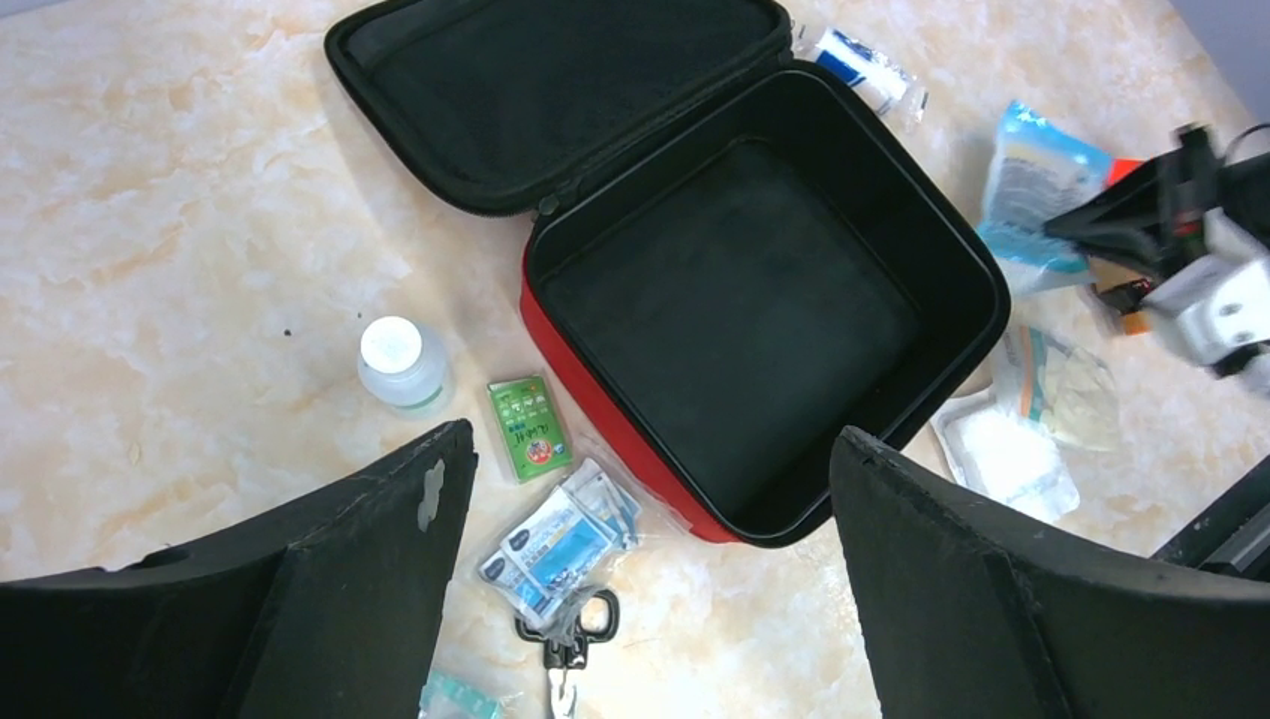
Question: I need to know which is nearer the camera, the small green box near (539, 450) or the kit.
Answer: small green box

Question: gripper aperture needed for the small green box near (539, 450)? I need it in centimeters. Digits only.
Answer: 3.4

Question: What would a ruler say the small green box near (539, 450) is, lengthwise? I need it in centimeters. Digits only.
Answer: 5.9

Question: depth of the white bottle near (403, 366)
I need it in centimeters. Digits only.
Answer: 31.1

